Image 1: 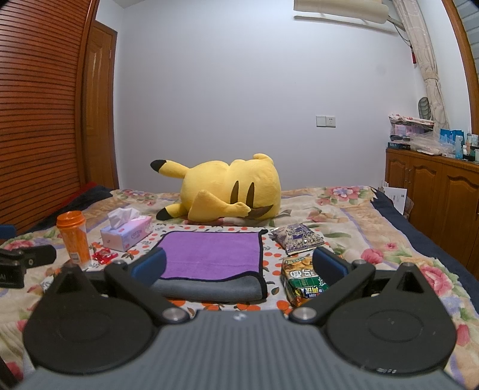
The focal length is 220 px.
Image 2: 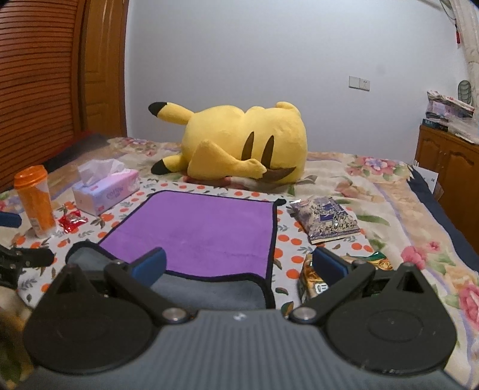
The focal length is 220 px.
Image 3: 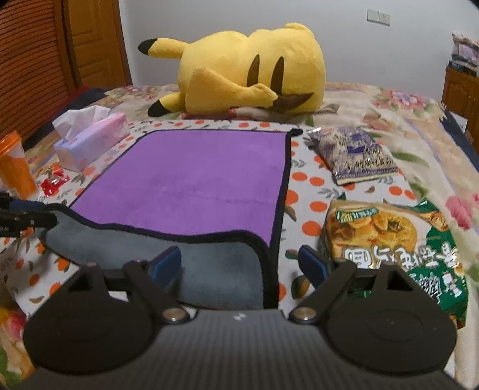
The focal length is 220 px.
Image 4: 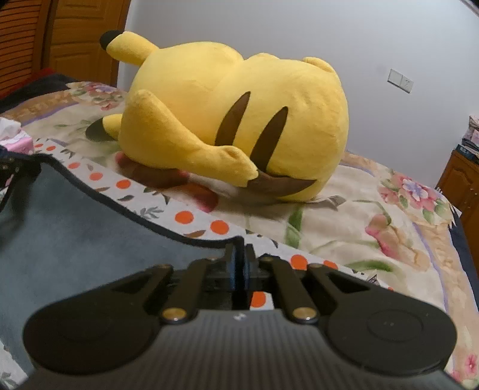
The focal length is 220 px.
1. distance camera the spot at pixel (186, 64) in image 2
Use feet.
5.1 ft.
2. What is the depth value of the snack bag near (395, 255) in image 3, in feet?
I'd say 0.5 ft.
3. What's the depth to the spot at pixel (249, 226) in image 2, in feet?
It's roughly 1.4 ft from the lens.
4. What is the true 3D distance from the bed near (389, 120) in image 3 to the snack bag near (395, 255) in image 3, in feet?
The distance is about 1.7 ft.
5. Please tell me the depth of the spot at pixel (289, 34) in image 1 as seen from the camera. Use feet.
Around 5.1 ft.
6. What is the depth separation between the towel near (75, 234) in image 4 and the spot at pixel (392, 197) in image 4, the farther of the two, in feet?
1.1 ft behind.
